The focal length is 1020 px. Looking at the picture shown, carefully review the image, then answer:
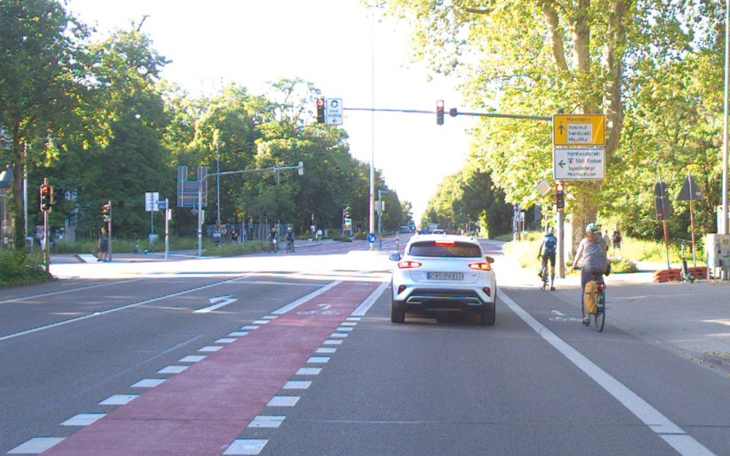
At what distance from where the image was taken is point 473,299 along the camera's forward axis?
16.8 metres

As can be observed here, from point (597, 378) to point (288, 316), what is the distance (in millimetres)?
8532

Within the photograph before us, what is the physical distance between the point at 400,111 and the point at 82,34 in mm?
10659

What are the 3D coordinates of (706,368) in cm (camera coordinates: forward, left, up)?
(1174, -403, -159)

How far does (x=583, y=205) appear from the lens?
38.0m

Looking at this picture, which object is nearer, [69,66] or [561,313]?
[561,313]

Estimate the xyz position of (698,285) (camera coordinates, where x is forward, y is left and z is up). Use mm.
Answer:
(25533, -8546, -1425)

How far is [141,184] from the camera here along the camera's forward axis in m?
78.2

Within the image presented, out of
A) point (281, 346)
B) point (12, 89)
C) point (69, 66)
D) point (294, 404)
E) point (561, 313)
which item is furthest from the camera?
point (69, 66)

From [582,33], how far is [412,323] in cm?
2398

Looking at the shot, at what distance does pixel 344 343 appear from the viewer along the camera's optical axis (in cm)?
1412

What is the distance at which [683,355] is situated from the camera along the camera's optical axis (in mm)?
13255

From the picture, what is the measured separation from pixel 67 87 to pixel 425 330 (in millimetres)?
19856

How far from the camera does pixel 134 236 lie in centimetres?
8075

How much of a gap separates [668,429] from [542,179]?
27.1 m

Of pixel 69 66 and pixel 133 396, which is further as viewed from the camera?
pixel 69 66

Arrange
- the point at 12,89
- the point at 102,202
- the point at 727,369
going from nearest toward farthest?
the point at 727,369, the point at 12,89, the point at 102,202

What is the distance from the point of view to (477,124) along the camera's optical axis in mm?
41106

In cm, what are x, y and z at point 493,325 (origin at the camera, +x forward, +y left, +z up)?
(1717, -219, -158)

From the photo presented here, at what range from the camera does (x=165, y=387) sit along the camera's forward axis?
33.4 feet

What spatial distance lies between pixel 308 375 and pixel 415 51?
25.2 meters

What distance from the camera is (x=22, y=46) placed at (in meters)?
27.5
